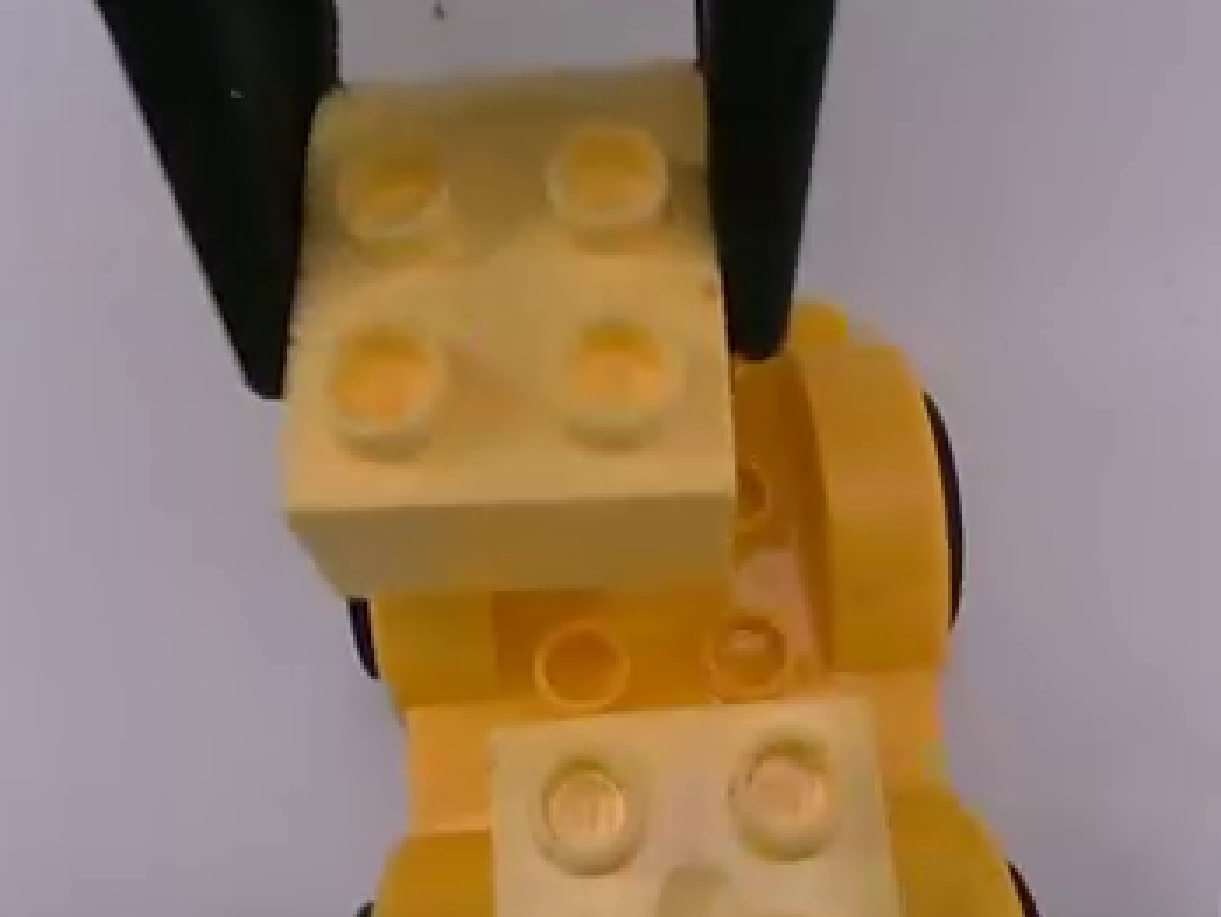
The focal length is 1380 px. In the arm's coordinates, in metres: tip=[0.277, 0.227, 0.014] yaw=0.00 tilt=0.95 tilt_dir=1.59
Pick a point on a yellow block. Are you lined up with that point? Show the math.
Yellow block: at (509, 327)
Going straight down, the gripper lands at: (584, 880)
Error right in the image: about -0.005 m
Error up in the image: about 0.036 m
Image right, in the arm's axes = (cos(yaw), sin(yaw)) = (cos(0.00), sin(0.00)) = (1.000, 0.000)
Image up, in the arm's axes = (-sin(yaw), cos(yaw)) = (0.000, 1.000)
Move = error right * image right + error up * image up = -0.005 * (1.000, 0.000) + 0.036 * (0.000, 1.000) = (-0.005, 0.036) m
New position = tip + move = (0.277, 0.227) + (-0.005, 0.036) = (0.272, 0.263) m
Length of the move = sqrt((-0.005)^2 + 0.036^2) = 0.036 m
Lined up (within 0.02 m)? 0.036 >= 0.02, so no
